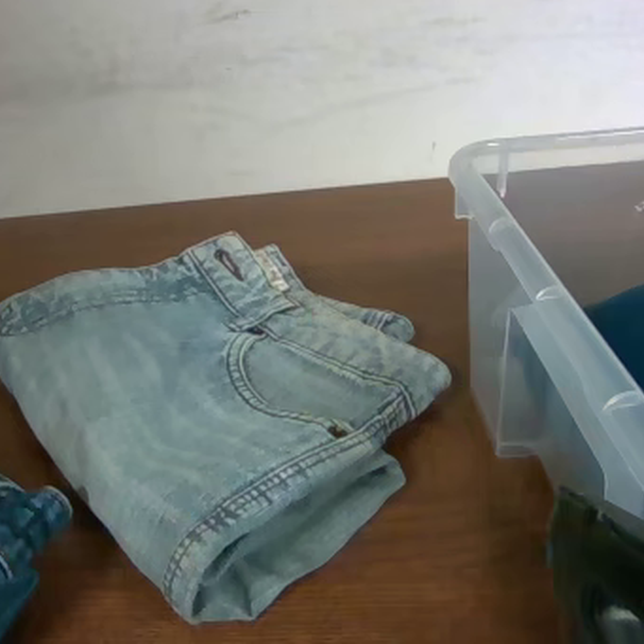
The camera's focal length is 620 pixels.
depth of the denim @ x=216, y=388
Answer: Roughly 0.334 metres.
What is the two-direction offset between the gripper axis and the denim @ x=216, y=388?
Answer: Go 0.020 metres left and 0.115 metres down.
